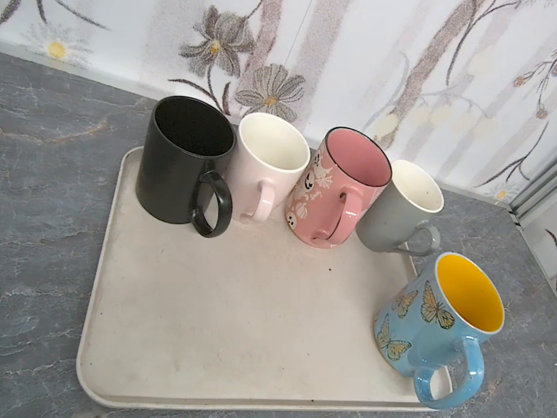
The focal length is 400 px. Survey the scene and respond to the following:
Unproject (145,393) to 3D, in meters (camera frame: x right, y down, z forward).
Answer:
(-0.104, 0.138, 0.322)

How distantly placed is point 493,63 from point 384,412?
52.0 centimetres

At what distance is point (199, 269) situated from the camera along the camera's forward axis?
41.1 cm

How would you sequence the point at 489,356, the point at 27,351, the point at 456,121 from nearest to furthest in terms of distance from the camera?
the point at 27,351 < the point at 489,356 < the point at 456,121

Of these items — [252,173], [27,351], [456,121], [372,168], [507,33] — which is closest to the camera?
[27,351]

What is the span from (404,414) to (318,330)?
0.119 metres

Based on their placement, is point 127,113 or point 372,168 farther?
point 127,113

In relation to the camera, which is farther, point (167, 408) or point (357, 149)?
point (357, 149)

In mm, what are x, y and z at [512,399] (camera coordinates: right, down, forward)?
(297, 224, 479)

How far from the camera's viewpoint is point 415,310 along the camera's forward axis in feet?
1.274

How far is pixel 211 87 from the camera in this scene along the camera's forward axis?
1.952 feet

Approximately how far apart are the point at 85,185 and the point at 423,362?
386 mm

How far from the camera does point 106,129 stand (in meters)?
0.479

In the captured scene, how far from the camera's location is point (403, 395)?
417 mm

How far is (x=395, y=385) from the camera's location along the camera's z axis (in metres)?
0.419

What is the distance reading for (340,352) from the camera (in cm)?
41.7

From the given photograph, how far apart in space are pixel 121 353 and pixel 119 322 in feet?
0.084

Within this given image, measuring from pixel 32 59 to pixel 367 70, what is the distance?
45.2 cm

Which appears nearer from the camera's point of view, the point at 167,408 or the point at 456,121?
the point at 167,408

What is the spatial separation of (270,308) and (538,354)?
1.380ft

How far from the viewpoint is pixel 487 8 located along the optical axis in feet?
1.816

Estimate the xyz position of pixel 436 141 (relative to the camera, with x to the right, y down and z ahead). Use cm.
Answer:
(29.2, -11.5, 71.5)

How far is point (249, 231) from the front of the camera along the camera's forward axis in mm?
468
